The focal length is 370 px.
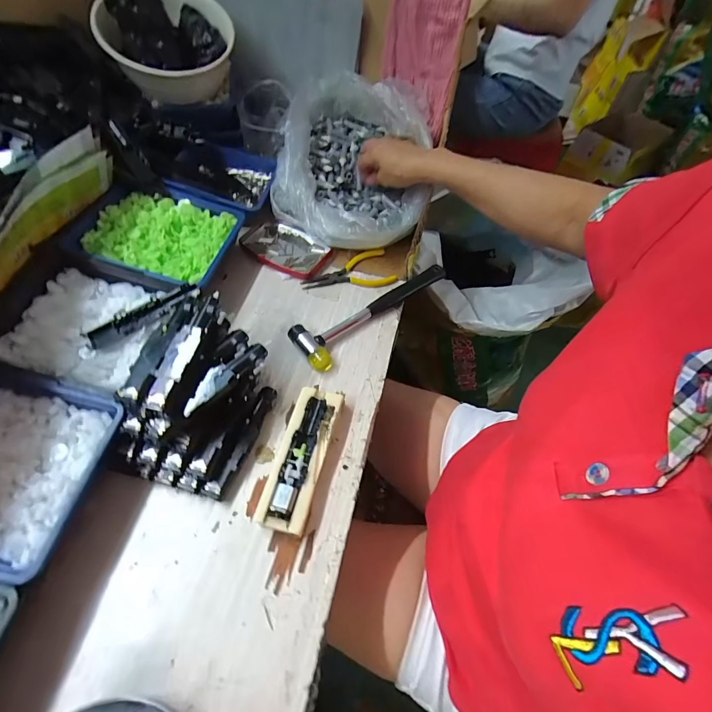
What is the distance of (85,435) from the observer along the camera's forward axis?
0.33m

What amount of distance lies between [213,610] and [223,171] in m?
0.57

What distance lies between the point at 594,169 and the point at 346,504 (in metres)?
1.62

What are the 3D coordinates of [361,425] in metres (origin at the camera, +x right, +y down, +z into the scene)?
(0.006, 0.075, 0.397)

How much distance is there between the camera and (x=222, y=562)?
0.33 meters

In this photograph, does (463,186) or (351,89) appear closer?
(463,186)

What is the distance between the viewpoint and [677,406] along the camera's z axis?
0.18 m

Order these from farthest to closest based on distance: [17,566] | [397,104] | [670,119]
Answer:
[670,119] > [397,104] > [17,566]

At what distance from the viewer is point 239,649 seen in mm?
291

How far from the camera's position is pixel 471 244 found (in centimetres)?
93.1

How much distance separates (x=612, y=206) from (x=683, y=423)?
227mm

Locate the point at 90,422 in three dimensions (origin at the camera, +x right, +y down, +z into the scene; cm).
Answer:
(-23.9, 6.0, 33.4)

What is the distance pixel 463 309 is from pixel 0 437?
0.60 meters

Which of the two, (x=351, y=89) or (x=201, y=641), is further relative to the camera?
(x=351, y=89)

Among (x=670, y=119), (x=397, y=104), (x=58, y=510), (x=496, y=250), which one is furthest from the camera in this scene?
(x=670, y=119)

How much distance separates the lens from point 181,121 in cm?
52.9

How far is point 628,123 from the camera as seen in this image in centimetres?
149.9

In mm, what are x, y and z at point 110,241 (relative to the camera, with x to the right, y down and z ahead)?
(-291, -136, 439)

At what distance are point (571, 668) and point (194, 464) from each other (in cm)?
29.8

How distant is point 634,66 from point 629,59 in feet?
0.13

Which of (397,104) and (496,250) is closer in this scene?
(397,104)

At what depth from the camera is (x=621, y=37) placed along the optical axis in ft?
6.03

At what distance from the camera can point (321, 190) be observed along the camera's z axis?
1.792ft
